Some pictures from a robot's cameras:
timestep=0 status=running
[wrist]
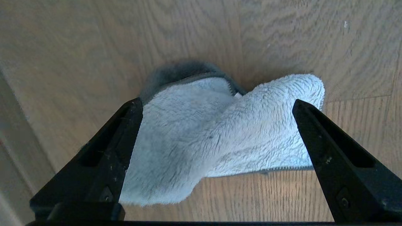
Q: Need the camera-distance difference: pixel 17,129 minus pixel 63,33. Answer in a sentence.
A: It's 3.8 centimetres deeper.
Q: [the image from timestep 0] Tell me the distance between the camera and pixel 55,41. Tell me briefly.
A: About 18.4 centimetres.
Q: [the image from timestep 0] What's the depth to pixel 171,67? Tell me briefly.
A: 18.7 centimetres.
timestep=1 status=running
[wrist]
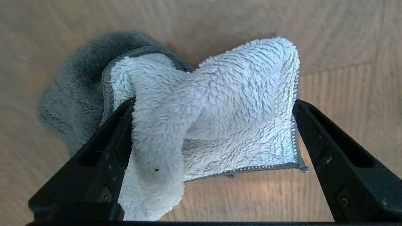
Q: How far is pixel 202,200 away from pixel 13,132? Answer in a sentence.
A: That's roughly 16.6 centimetres.
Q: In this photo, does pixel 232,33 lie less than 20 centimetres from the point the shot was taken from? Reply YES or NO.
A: YES
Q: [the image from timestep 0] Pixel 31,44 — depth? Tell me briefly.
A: Maybe 18.7 centimetres.
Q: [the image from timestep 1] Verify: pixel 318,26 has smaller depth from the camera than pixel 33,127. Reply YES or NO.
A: YES
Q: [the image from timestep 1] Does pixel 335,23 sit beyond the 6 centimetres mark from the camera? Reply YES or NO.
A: YES
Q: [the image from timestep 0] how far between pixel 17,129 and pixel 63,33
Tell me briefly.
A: About 12.2 centimetres.
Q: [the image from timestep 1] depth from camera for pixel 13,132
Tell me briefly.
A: 15.7 centimetres, roughly.
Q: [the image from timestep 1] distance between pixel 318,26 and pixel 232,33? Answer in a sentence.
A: That's roughly 5.4 centimetres.
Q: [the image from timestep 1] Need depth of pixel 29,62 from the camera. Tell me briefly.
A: Maybe 13.7 centimetres.
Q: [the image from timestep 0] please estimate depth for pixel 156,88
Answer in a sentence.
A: The camera is 19.7 centimetres from pixel 156,88.
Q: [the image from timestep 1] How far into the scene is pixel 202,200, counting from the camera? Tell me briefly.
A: Depth: 19.5 centimetres.
